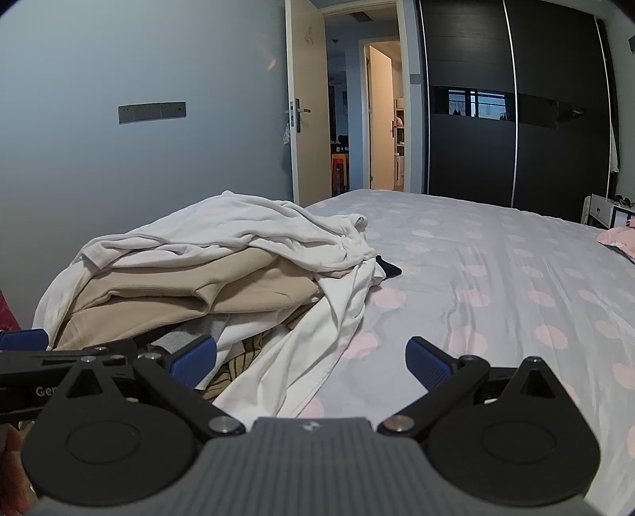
Quick check: how far is pixel (343, 66) from the wide bed near (496, 278)?
A) 591.2 centimeters B) 289.0 centimeters
=> B
Estimate how far from the lens the wide bed near (496, 278) is.
A) 191.4 centimeters B) 57.9 centimeters C) 31.8 centimeters D) 105.2 centimeters
=> B
I want to know how far pixel (494, 54) is from pixel (262, 289).
A) 64.7 centimeters B) 260.4 centimeters C) 32.2 centimeters D) 129.8 centimeters
=> B
Depth reading at pixel (558, 213)?
A) 177.2 centimeters B) 49.2 centimeters C) 93.3 centimeters
=> A
Say the depth of pixel (343, 66).
A) 177.5 centimeters B) 255.2 centimeters
=> B
What's the depth to pixel (494, 54)?
A) 279.3 centimeters B) 488.6 centimeters C) 91.3 centimeters D) 159.7 centimeters
=> D
Give me the range from the camera to pixel (162, 137).
A) 456.4 centimeters B) 107.4 centimeters C) 52.1 centimeters D) 221.4 centimeters
=> B
